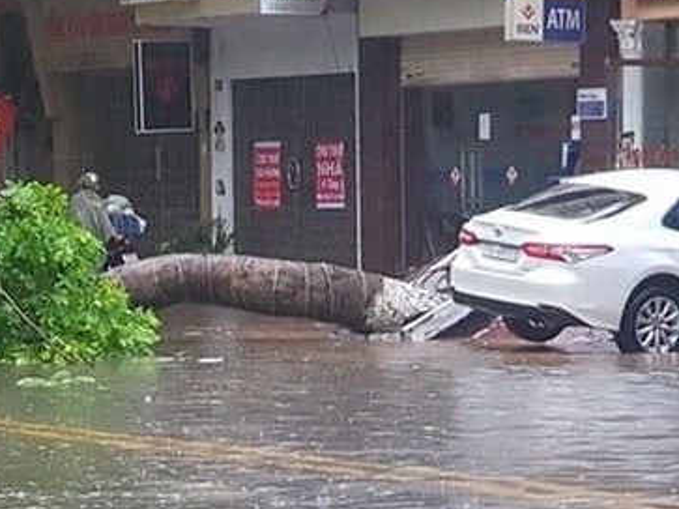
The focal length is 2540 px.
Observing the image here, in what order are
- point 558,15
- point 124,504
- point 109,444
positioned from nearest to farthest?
point 124,504 → point 109,444 → point 558,15

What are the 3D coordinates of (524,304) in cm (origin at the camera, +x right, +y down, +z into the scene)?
(158, 42, 2170)

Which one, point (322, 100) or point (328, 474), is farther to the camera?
point (322, 100)

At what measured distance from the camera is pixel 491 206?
103 feet

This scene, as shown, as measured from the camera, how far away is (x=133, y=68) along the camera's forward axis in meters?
36.7

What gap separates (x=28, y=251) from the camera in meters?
20.0

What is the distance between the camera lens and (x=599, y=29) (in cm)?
2907

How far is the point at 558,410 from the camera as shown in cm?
1586

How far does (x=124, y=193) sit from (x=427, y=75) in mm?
7268

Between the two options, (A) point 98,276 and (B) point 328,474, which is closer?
(B) point 328,474

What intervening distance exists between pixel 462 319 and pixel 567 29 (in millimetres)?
4994

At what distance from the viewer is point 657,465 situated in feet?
42.0

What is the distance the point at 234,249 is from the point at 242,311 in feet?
30.7

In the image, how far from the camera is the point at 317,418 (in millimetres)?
15573

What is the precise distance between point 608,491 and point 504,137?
19.7m

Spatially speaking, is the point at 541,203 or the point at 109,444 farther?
the point at 541,203

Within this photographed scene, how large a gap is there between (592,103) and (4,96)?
12618 millimetres

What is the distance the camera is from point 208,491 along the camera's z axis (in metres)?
12.0

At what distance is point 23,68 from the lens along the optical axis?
129 feet

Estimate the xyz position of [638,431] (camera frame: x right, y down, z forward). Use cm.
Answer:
(171, 101, 1448)

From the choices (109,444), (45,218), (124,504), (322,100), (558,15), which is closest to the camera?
(124,504)

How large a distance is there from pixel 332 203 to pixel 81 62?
623 cm

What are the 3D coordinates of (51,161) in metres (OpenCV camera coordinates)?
(-4.42, -1.42, 39.16)
